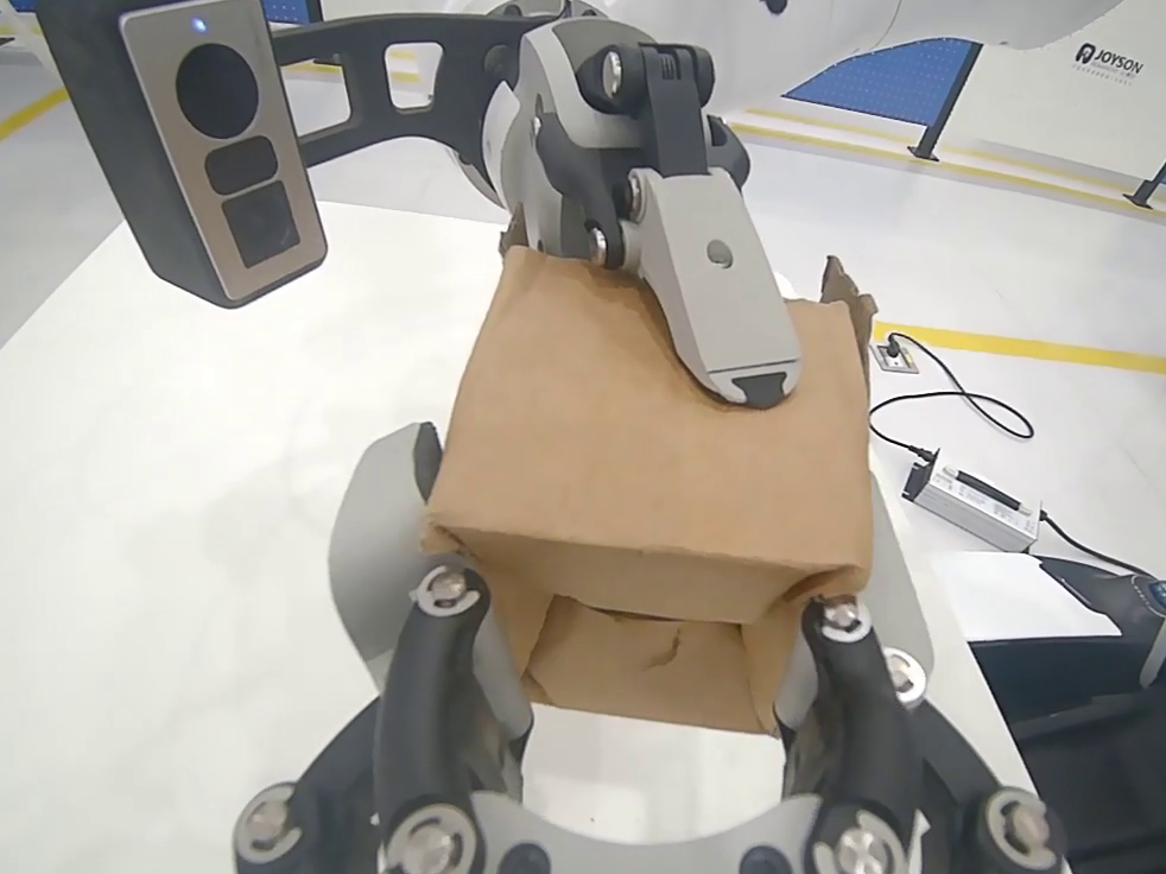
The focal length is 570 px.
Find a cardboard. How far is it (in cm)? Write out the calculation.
Location: (650, 530)
Opposite edges: (437, 477), (871, 502)
Apparent span = sqrt((871 - 437)**2 + (502 - 477)**2) = 435 px
True span ~ 7.3 cm
Depth = focal length * true span / apparent span = 570 * 7.3 / 435 = 9.6 cm
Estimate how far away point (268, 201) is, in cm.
12.8
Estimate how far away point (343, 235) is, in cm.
47.5
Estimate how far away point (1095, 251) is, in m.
2.505
